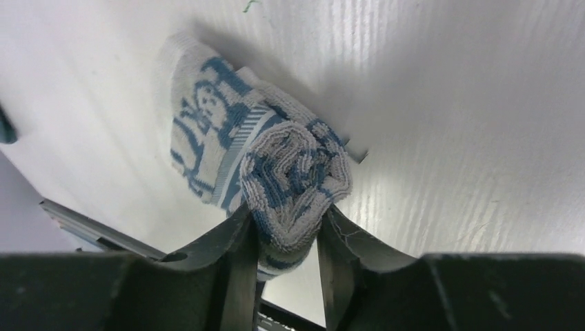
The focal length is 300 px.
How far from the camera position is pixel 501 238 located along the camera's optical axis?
0.145 meters

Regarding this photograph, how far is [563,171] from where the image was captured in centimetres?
11.5

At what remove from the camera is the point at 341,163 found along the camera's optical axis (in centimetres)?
13.5

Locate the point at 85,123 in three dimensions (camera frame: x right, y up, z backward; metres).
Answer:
(-0.205, 0.043, -0.294)

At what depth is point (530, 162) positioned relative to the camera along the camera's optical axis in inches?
4.65

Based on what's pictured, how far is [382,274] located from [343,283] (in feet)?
0.126

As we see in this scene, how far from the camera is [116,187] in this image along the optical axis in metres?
0.357

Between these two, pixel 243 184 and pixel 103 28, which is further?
pixel 103 28

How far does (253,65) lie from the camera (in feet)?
0.508

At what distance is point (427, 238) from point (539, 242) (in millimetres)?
50

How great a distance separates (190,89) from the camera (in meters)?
0.162

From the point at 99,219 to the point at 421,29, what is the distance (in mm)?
536

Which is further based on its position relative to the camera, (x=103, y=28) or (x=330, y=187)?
(x=103, y=28)

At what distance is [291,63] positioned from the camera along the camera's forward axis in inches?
5.65

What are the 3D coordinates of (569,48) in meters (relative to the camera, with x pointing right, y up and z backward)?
(0.087, 0.037, -0.093)

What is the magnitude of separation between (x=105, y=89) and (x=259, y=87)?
0.163m

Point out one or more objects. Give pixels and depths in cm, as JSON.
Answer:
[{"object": "patterned towel", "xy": [296, 172], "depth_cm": 12.7}]

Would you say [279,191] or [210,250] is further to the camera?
[279,191]
